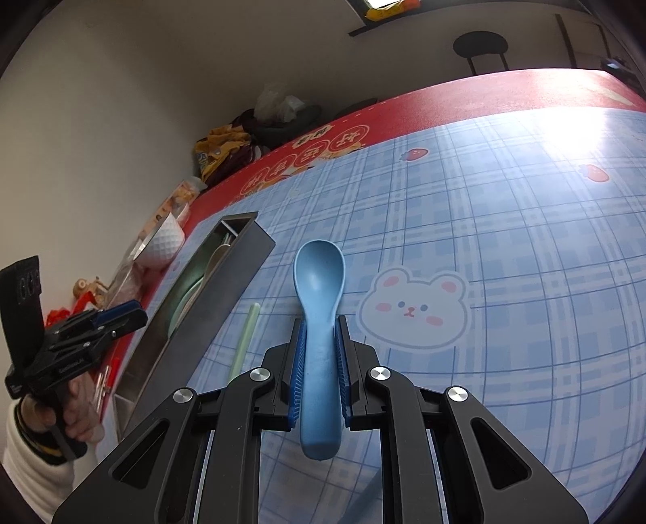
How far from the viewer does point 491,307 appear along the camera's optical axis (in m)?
0.10

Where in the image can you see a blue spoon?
(319,319)

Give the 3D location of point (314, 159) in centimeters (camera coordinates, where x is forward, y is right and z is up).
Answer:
(36.2, -0.6, 16.9)

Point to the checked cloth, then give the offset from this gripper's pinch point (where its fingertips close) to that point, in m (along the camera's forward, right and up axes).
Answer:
[485, 202], offset (0.012, 0.115, 0.082)

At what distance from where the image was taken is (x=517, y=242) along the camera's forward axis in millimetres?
111

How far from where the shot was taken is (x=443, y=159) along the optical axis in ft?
0.63

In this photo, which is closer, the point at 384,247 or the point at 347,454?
the point at 347,454

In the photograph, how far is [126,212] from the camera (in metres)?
0.71

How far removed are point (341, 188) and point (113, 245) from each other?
85.9cm

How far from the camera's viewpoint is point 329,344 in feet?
0.38

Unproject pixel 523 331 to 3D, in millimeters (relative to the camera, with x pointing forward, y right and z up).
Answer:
(86, 97, -30)

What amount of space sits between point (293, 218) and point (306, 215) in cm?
2.0

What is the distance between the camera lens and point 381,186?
218 mm

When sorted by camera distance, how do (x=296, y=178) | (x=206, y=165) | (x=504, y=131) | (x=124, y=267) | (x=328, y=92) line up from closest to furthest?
1. (x=504, y=131)
2. (x=296, y=178)
3. (x=124, y=267)
4. (x=206, y=165)
5. (x=328, y=92)

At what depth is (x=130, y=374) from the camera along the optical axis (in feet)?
0.73

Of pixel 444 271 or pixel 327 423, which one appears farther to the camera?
pixel 444 271

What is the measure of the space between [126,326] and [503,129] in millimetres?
408

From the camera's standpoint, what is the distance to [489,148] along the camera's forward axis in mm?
166

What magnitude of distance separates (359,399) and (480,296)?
8.6cm
